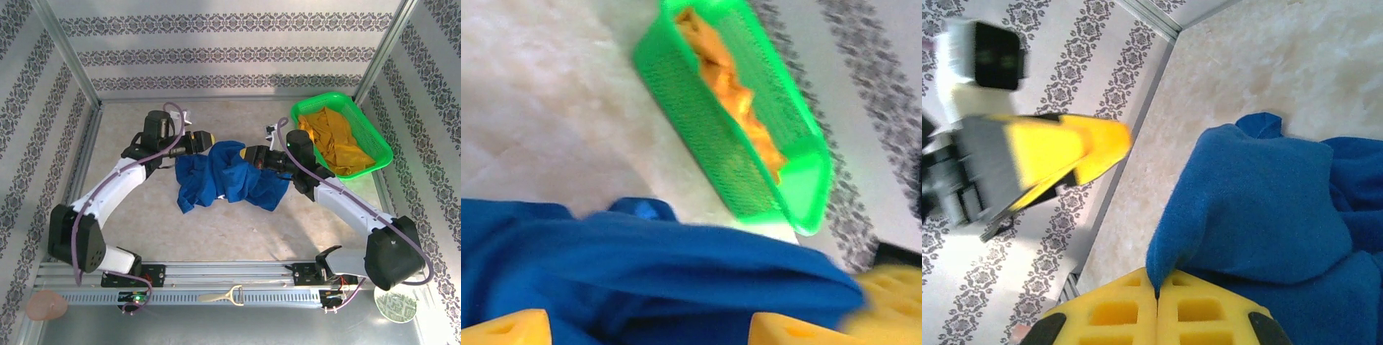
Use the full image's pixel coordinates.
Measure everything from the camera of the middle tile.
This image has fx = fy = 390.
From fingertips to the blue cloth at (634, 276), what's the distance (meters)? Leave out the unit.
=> 0.075
